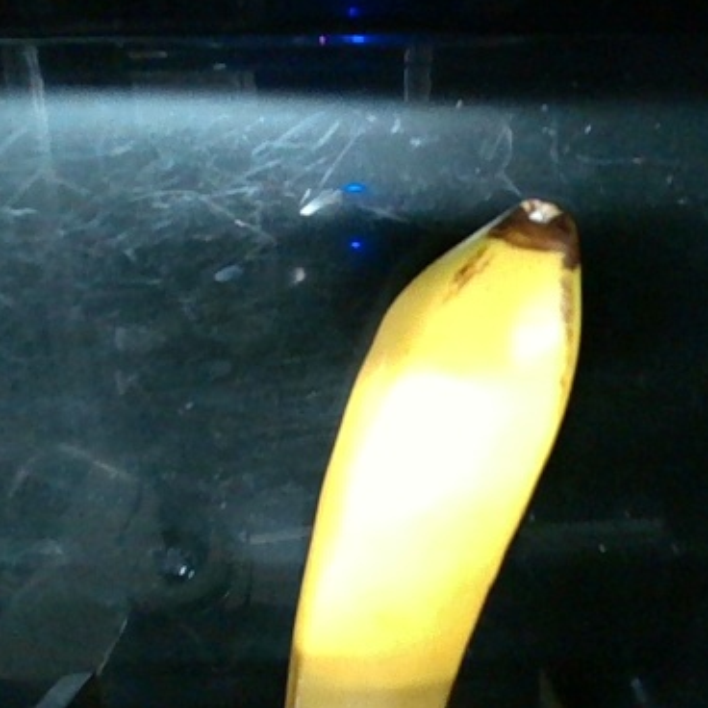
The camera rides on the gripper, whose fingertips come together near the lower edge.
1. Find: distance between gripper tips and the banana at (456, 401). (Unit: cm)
I'd put it at 7.9 cm.
